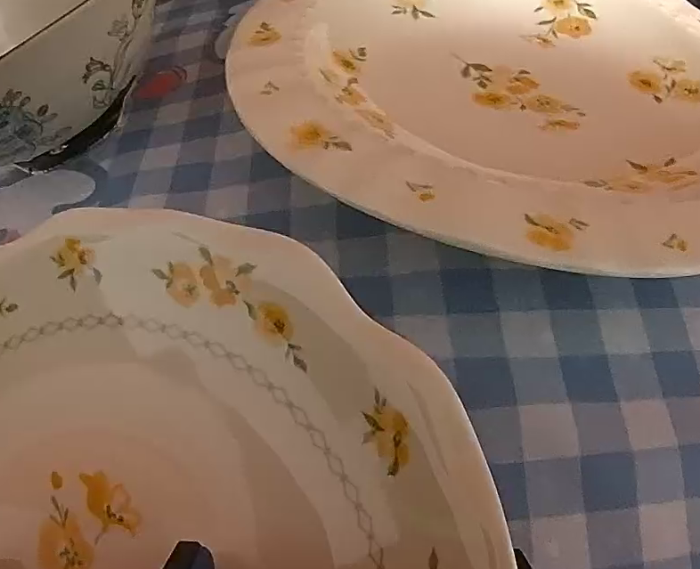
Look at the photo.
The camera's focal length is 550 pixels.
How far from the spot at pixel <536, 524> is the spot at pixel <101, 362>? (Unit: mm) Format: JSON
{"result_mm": 119}
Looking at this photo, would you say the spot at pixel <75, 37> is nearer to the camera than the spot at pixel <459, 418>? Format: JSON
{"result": false}
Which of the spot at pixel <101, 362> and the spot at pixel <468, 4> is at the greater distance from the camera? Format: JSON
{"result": "spot at pixel <468, 4>"}
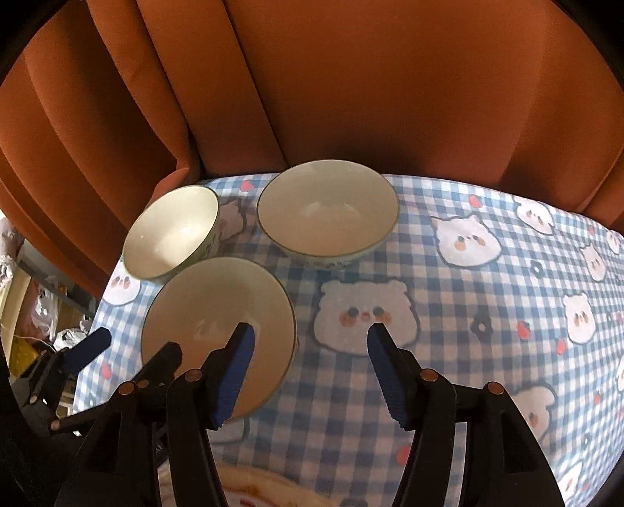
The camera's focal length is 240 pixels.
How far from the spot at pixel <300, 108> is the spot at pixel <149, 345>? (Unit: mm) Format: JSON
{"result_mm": 292}
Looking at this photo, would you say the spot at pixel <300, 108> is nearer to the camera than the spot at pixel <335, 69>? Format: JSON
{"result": false}
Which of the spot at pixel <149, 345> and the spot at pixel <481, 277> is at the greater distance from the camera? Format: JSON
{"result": "spot at pixel <481, 277>"}
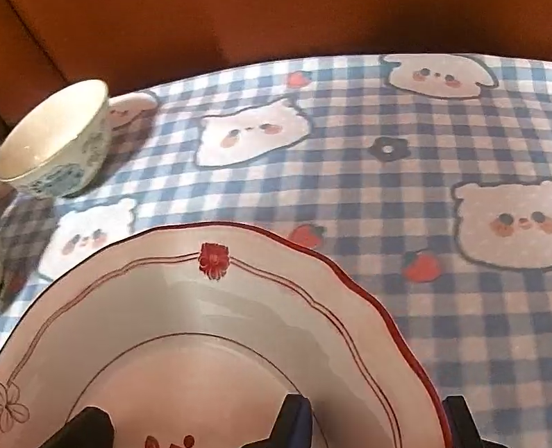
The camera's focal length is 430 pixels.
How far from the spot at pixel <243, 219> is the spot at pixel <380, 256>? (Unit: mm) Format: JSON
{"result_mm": 101}
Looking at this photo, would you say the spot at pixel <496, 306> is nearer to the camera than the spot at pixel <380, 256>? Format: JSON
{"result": true}
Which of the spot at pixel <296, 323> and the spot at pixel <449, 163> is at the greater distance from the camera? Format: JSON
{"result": "spot at pixel <449, 163>"}
